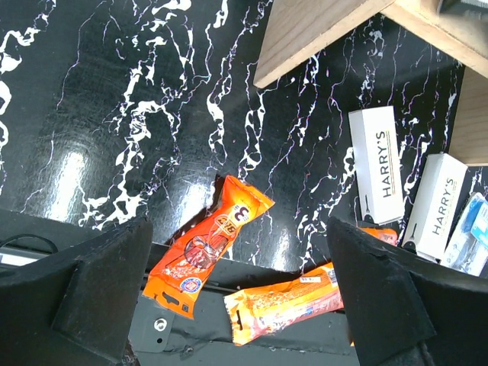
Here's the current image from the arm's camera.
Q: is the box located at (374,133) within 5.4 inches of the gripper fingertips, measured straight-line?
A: Nope.
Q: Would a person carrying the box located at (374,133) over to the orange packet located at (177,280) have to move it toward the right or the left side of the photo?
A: left
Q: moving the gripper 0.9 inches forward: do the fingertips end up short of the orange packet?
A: Yep.
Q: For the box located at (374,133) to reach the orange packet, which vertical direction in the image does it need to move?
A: down
